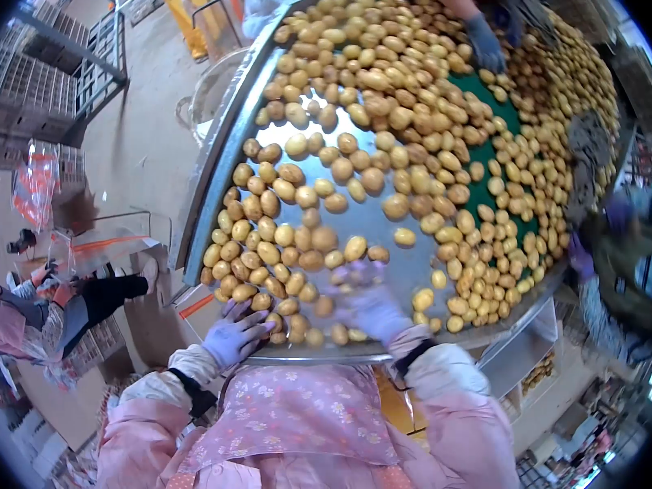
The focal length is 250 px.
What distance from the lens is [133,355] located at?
48.67 inches

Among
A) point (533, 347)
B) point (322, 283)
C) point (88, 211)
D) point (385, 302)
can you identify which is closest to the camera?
point (385, 302)

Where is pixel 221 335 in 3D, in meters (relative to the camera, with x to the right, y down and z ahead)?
(-0.216, 0.191, 0.466)

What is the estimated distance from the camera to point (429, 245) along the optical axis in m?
0.523

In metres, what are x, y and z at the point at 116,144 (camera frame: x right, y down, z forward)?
(-1.376, -0.655, 1.123)

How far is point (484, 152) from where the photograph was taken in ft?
1.554

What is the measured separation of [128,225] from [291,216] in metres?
1.272

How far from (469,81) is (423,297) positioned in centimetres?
55.5

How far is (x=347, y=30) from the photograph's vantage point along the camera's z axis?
0.429 metres

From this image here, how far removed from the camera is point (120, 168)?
114.2 centimetres

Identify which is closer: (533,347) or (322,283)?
(322,283)

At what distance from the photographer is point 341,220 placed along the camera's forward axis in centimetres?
53.7

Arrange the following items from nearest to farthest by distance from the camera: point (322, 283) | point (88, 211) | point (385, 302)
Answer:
point (385, 302) → point (322, 283) → point (88, 211)

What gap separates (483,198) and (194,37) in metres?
1.653

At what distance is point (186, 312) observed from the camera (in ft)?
2.203

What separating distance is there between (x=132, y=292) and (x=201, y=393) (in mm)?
1237

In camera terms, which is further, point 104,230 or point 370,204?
point 104,230

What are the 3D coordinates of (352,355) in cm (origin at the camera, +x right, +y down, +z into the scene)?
(5.8, 23.6, 49.9)

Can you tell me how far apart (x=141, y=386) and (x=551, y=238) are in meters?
0.979

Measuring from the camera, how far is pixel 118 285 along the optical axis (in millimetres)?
1152

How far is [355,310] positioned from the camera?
1.655 feet

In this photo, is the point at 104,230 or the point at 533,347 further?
the point at 104,230

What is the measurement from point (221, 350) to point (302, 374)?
0.191m
